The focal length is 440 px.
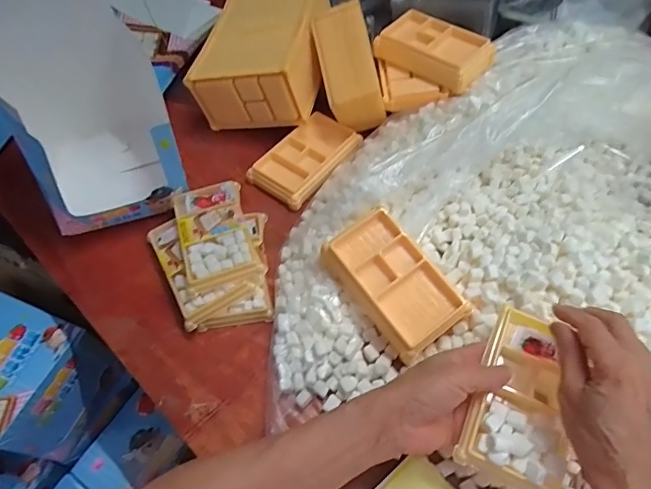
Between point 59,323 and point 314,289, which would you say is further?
point 59,323

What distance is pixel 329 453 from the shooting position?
1.016 ft

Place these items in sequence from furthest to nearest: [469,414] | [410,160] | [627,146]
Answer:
[627,146], [410,160], [469,414]

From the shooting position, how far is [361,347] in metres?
0.427

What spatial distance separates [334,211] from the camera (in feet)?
1.599

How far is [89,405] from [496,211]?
60.1cm

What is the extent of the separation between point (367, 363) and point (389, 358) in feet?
0.071

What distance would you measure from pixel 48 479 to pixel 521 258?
0.658 m

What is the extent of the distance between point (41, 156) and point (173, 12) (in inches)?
14.75

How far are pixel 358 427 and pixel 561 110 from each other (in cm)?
46.4

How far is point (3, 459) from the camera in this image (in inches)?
22.35

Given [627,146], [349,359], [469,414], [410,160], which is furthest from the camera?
[627,146]

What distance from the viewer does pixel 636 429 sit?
263mm

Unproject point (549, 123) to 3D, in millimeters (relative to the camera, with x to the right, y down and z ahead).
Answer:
(271, -146, 510)

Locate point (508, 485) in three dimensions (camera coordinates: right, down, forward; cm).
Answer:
(15.4, 20.2, 35.7)

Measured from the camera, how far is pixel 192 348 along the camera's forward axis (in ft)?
1.463

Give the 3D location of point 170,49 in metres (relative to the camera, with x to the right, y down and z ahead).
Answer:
(-0.223, -0.282, 0.647)

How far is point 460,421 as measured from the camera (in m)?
0.344

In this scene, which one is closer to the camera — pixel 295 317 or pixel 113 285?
pixel 295 317

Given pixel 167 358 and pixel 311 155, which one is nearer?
pixel 167 358

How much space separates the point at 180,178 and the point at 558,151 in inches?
18.12

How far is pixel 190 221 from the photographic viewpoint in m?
0.478

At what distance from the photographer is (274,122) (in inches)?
23.00
